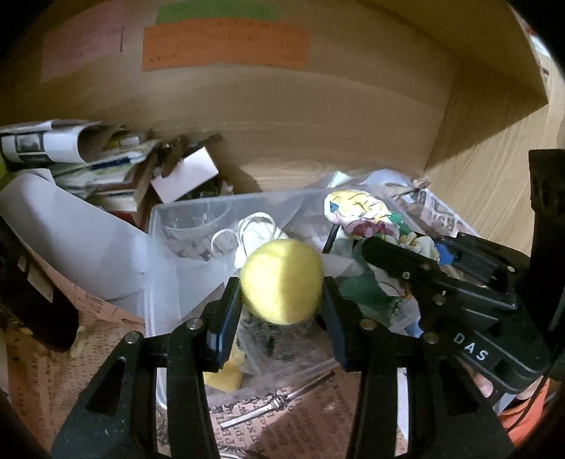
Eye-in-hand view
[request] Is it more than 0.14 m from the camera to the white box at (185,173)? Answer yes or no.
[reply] yes
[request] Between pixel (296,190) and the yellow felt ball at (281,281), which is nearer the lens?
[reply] yellow felt ball at (281,281)
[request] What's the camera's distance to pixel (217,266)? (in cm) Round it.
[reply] 22
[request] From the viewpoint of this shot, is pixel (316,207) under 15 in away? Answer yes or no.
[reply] yes
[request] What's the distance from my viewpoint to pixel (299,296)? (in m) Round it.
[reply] 0.10
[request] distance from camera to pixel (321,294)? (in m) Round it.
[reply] 0.11
